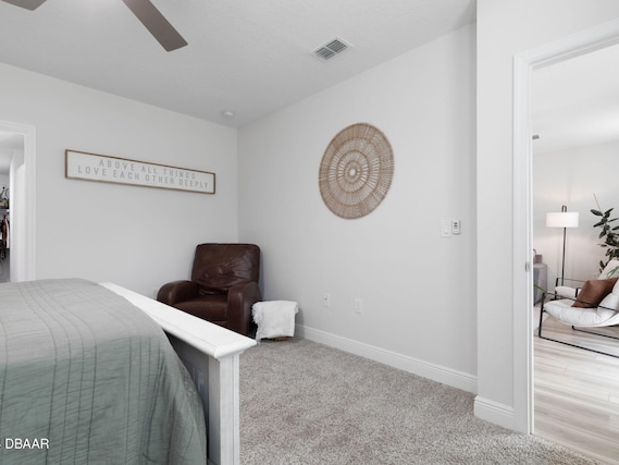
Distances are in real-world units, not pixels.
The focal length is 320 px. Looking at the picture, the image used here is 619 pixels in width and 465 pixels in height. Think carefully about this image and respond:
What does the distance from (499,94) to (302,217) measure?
1997 millimetres

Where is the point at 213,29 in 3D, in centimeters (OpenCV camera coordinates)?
(-64, -136, 214)

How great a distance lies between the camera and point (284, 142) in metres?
3.50

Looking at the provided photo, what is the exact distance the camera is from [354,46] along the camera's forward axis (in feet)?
7.67

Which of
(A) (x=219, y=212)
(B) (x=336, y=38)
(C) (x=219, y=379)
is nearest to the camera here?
(C) (x=219, y=379)

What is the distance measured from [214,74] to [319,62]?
90cm

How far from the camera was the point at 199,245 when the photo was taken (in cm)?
369

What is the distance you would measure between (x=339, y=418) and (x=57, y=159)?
10.2 ft

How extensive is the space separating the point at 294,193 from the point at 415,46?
1698 mm

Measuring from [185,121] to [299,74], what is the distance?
5.24 ft

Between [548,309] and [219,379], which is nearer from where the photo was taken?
[219,379]

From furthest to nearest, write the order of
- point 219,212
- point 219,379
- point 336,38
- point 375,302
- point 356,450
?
1. point 219,212
2. point 375,302
3. point 336,38
4. point 356,450
5. point 219,379

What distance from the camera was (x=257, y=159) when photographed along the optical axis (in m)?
3.85

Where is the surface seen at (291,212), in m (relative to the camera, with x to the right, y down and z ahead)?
(-0.20, -0.21, 3.44)

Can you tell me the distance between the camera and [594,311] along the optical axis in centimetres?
282

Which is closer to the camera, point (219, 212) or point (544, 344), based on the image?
point (544, 344)

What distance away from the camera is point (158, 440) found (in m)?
0.97

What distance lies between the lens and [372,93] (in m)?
2.68

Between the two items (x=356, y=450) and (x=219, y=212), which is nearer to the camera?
(x=356, y=450)

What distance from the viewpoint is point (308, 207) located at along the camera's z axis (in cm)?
325

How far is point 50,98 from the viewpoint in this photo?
2.78 m

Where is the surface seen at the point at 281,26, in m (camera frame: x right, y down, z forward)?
(-0.19, -1.36, 2.11)

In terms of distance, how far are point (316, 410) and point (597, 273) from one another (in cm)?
517
